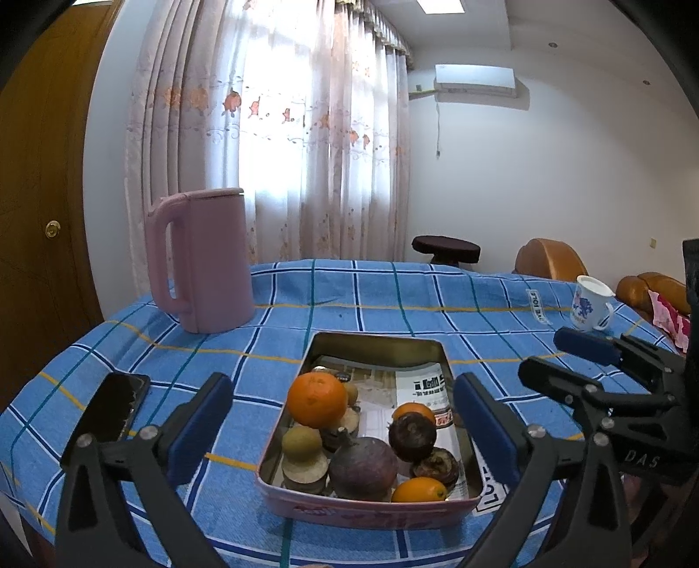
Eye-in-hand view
How far away does the pink rectangular tin located at (375, 344) sit from the point where this was shot in cm? Answer in a sentence.
It's about 30 cm away.
In terms of distance to the camera, which is greater: the point at (528, 133) or the purple round fruit located at (363, 469)? Answer in a sentence.
The point at (528, 133), it's more distant.
Tell me how far into the scene the large orange located at (317, 399) sits, measured from the camera. Report lengths in cm. Tell me briefly.
Roughly 18 cm.
What's the z-distance of the pink kettle located at (202, 261) from the camera in cm? Tell me briefly.
34 cm.
